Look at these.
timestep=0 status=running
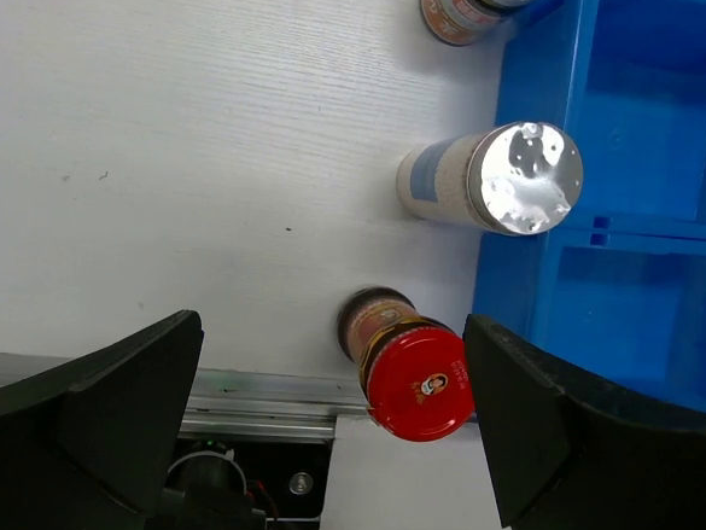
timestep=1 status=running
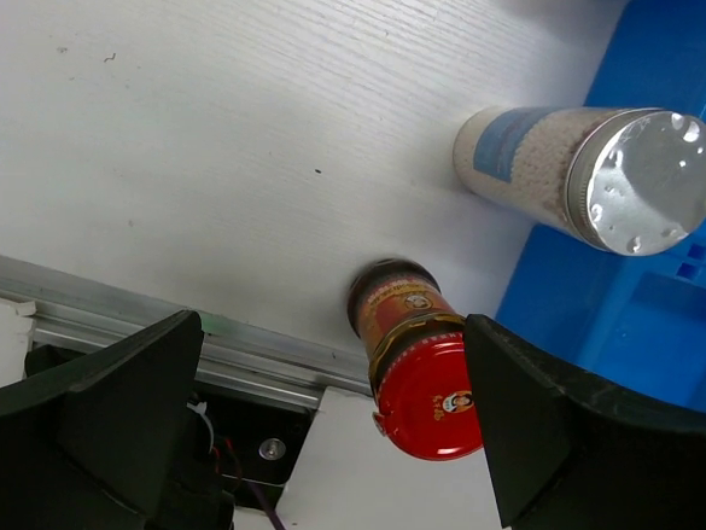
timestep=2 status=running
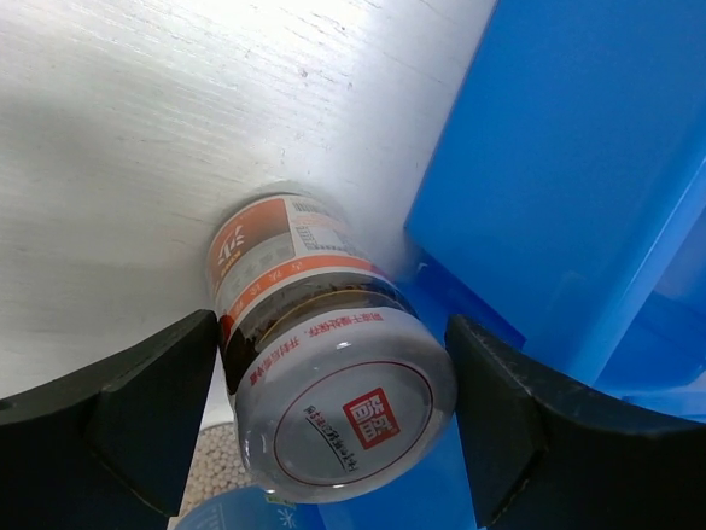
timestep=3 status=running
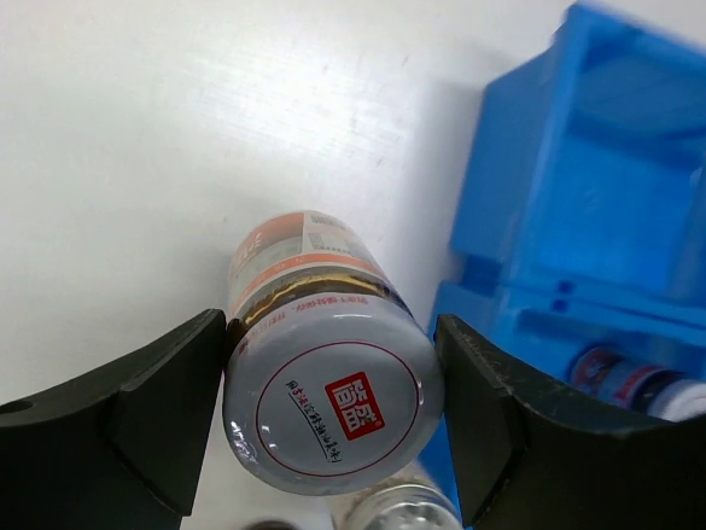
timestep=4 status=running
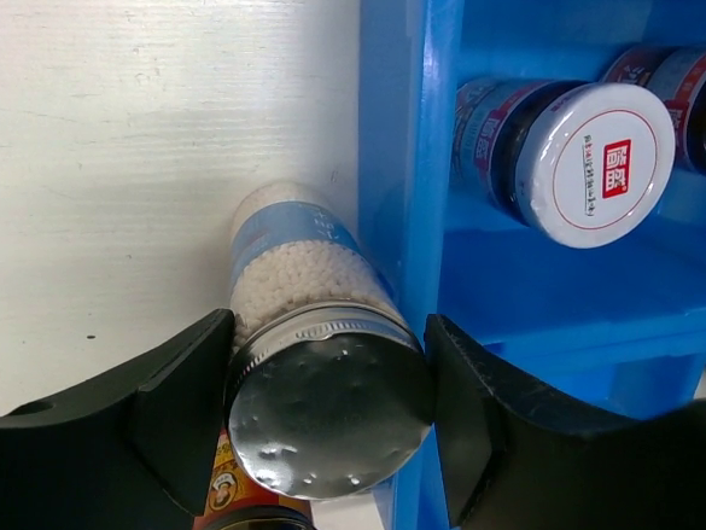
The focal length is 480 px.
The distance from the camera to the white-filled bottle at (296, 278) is 141 mm.
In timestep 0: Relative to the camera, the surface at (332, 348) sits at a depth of 388 mm.
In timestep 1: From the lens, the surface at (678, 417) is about 69 mm away.
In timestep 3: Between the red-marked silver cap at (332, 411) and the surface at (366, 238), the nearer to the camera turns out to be the red-marked silver cap at (332, 411).
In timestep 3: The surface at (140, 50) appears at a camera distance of 294 mm.
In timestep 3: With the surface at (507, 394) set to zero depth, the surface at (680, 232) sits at 318 mm.
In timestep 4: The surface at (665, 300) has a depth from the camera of 209 mm.
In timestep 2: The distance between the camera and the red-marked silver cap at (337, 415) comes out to 109 mm.
